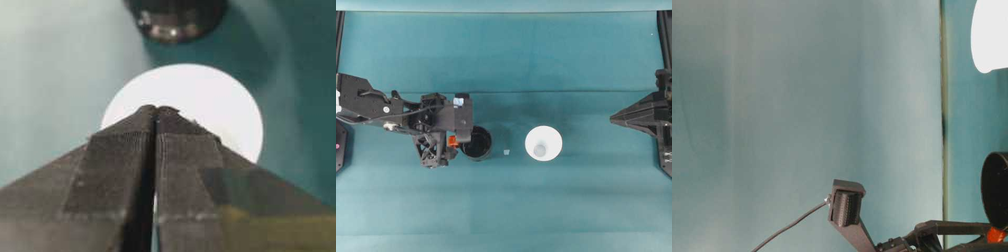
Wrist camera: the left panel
> How much distance separates the camera from the paper cup at (212, 109)? Reply in plain English.
The paper cup at (212, 109) sits about 37 cm away.
> Q: distance between the surface at (7, 30) and the surface at (189, 100)? Reply in plain English.
I get 18 cm.
> How far away from the viewer does the surface at (189, 100) sit? Reply in plain English.
It's 37 cm away.
